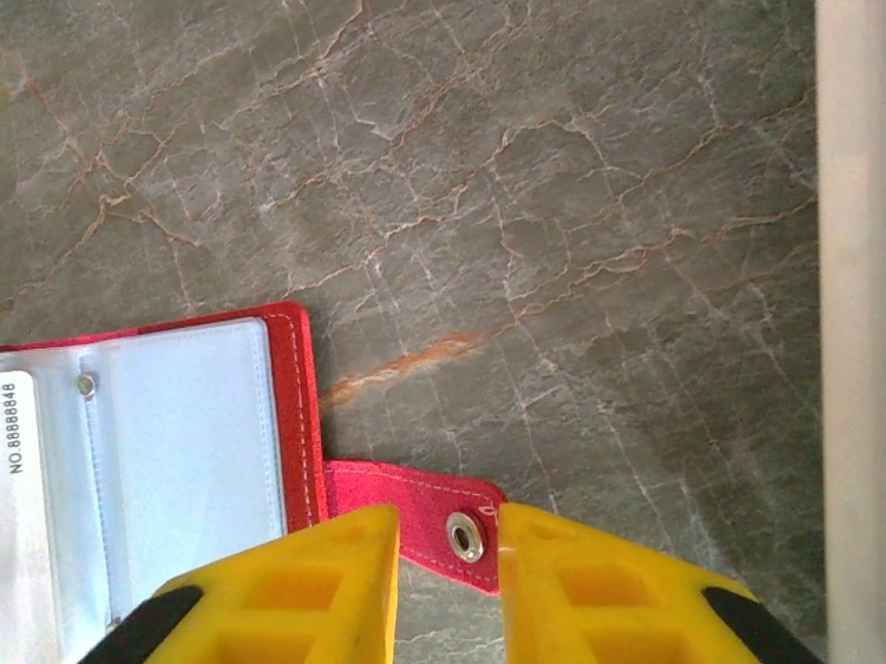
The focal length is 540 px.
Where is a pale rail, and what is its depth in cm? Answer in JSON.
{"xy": [847, 318], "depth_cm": 9.7}
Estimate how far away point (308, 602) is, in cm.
7.3
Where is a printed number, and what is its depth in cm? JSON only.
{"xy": [14, 428], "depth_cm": 14.6}
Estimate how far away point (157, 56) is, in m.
0.17
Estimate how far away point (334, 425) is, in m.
0.14
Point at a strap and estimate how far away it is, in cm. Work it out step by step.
Position in the image: (417, 500)
Edges: (406, 559), (421, 470)
Span in pixels = sqrt((421 - 406)^2 + (559 - 470)^2) = 90 px
True span ≈ 2.2 cm
Distance = focal length * true span / span in pixels = 540 * 2.2 / 90 = 13.2 cm
